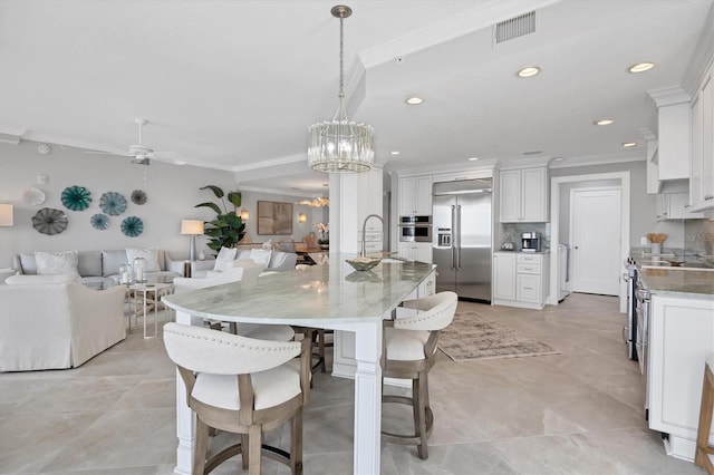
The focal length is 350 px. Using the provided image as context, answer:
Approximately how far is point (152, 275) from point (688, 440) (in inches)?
256

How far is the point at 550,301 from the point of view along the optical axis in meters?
5.75

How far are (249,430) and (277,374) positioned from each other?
0.22 meters

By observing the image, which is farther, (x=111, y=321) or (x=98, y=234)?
(x=98, y=234)

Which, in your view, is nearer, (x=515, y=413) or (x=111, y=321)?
(x=515, y=413)

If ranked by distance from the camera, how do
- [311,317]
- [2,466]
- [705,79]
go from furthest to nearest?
[705,79]
[2,466]
[311,317]

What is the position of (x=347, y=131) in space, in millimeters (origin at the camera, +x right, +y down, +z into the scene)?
(-70, -785, 2547)

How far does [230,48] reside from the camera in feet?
8.66

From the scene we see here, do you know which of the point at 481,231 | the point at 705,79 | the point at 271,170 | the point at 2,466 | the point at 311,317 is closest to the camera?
the point at 311,317

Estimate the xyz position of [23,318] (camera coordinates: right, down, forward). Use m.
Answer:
(-2.77, 0.67, 2.88)

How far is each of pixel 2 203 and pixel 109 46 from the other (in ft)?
13.8

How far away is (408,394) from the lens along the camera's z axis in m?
2.58

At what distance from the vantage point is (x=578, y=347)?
11.8 ft

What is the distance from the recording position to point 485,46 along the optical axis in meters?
2.22

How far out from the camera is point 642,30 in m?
1.90

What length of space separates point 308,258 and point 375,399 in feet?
25.6

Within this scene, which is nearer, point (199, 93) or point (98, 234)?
point (199, 93)

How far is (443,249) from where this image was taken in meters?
6.04

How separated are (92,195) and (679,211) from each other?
8.41m

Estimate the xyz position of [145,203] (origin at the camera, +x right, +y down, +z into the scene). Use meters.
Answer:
(-4.02, -0.65, 6.58)

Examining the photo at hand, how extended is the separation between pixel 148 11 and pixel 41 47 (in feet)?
3.97

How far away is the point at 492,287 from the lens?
5.68 metres

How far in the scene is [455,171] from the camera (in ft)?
19.4
